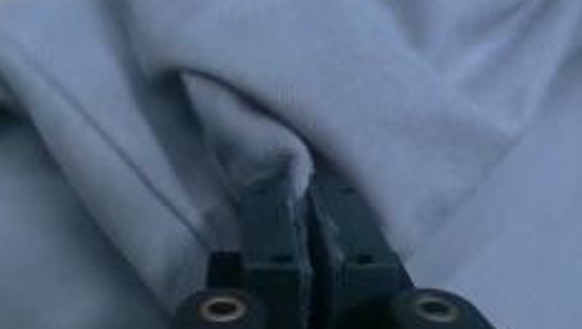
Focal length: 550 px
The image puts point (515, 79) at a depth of 14.7 centimeters.
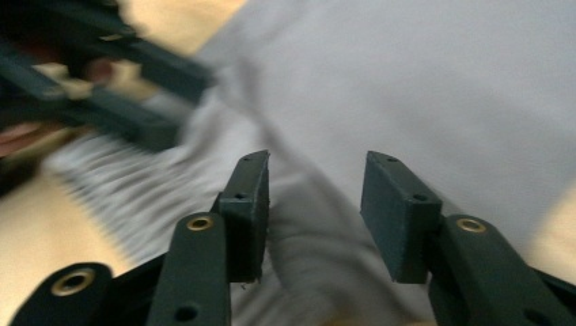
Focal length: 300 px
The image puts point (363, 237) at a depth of 10.7 centimeters.
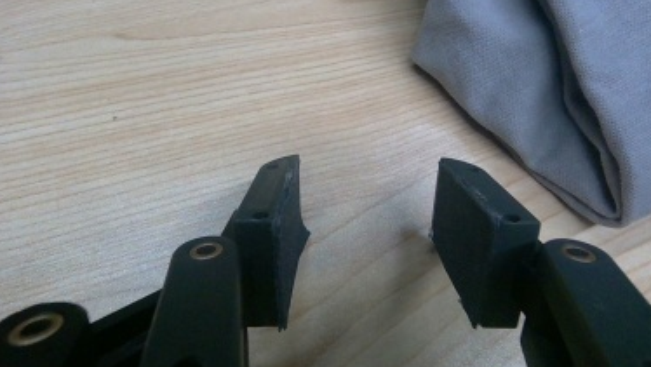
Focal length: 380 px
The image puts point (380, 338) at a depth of 9.7 centimeters.
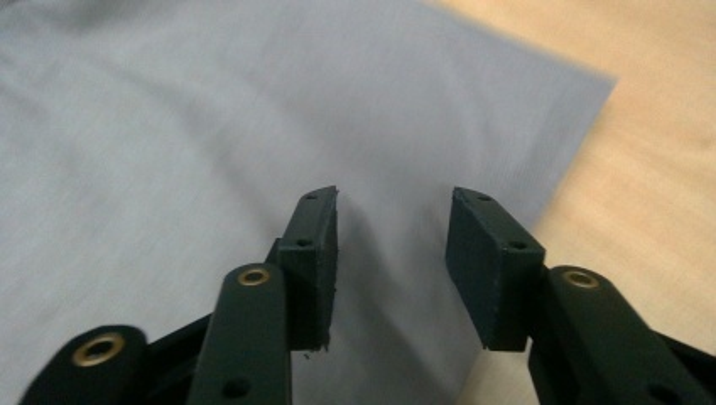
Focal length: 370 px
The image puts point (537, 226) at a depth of 12.3 centimeters.
